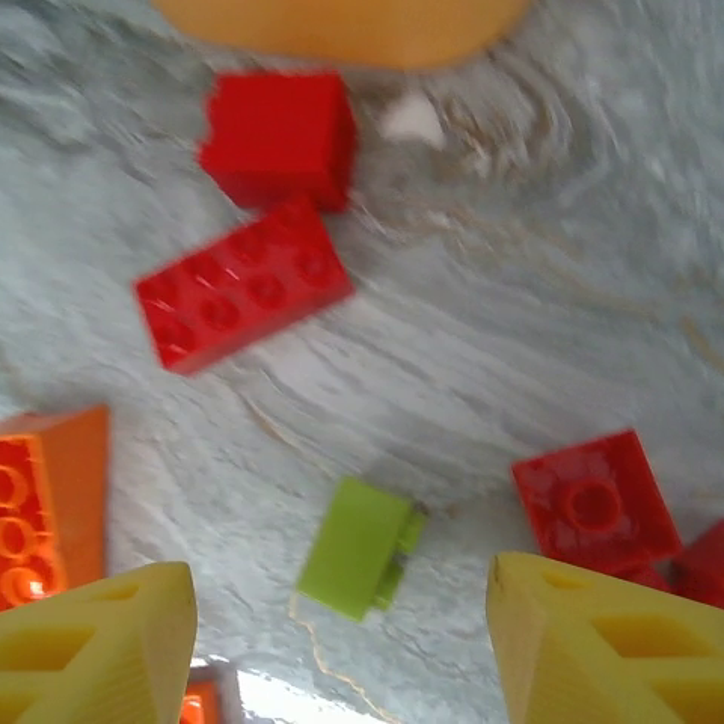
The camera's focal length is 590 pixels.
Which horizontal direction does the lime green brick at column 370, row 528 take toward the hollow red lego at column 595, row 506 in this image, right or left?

right

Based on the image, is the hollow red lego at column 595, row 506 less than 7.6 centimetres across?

yes

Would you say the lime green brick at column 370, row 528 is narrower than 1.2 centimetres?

no

